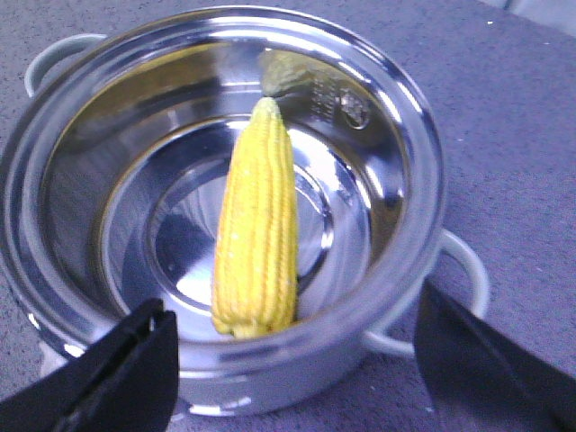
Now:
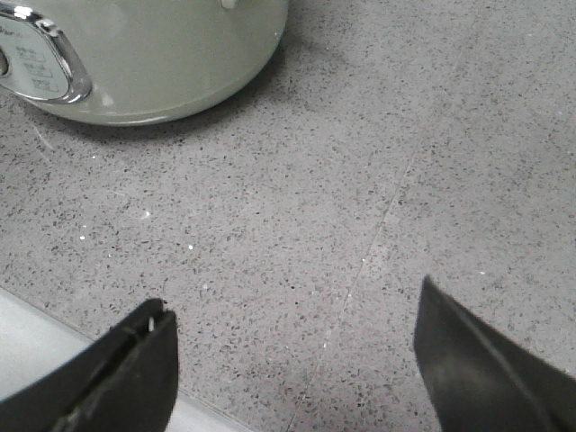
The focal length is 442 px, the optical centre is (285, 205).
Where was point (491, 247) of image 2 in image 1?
out of view
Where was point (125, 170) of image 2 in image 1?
out of view
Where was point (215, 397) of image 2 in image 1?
out of view
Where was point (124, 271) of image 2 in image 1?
out of view
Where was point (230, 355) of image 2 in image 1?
out of view
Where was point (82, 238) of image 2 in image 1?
out of view
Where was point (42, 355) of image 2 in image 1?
out of view
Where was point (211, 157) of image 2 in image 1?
out of view
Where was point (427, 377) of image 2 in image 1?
on the gripper
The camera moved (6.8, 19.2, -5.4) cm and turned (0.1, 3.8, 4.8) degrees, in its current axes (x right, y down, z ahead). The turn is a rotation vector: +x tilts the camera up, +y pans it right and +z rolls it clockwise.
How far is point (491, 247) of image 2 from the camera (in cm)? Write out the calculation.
In image 1: out of view, so can't triangulate
Depth ≈ 30.5 cm
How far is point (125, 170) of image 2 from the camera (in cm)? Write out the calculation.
In image 1: out of view, so can't triangulate
Depth ≈ 33.0 cm
